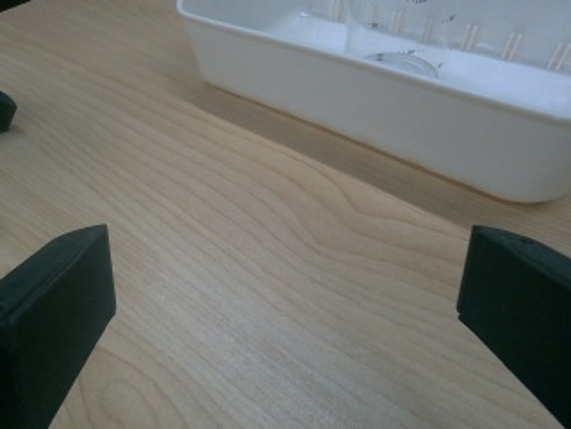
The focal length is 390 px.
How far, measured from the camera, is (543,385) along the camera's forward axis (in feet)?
0.251

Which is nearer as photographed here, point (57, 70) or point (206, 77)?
point (206, 77)

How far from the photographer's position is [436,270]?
0.157 m

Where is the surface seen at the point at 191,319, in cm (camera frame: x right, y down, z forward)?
(-3.6, 4.0, 14.5)

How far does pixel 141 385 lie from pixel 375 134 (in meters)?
0.146

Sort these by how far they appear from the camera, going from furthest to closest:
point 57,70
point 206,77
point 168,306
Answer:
point 57,70 → point 206,77 → point 168,306

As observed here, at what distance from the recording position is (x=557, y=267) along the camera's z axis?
76 mm

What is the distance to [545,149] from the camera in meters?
0.145

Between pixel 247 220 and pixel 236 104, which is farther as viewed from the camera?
pixel 236 104

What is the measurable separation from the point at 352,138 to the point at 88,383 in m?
0.160

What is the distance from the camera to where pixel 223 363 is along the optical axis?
0.437 ft

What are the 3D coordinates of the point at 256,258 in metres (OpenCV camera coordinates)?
(-0.013, 0.018, 0.163)

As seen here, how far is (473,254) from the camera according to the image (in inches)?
3.71

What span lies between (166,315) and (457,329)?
0.346 ft

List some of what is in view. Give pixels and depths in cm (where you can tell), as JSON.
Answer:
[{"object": "tub", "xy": [427, 126], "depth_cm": 16.7}, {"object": "clear cup", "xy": [400, 42]}]

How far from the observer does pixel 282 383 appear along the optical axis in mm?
129

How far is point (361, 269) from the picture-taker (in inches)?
6.21

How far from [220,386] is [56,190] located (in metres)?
0.140
